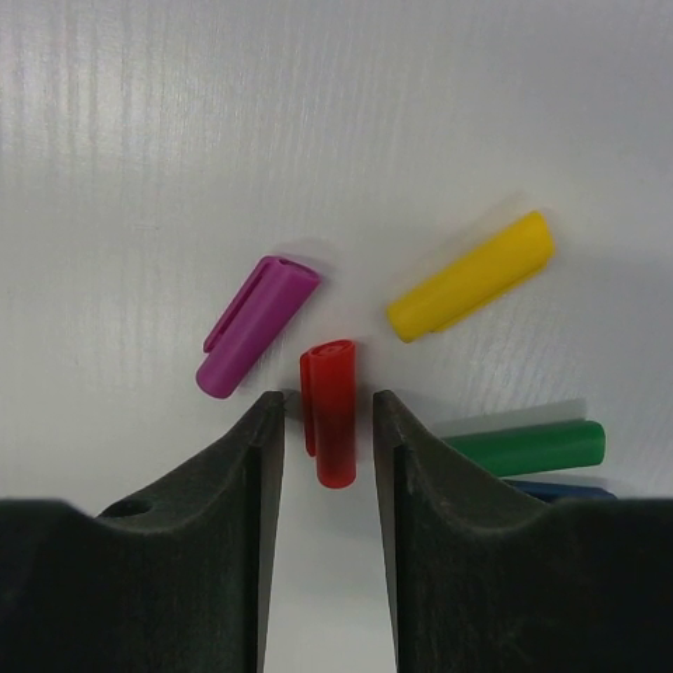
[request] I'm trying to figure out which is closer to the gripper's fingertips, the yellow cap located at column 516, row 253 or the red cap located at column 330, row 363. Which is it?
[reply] The red cap
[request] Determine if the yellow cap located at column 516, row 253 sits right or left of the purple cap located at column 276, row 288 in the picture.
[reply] Right
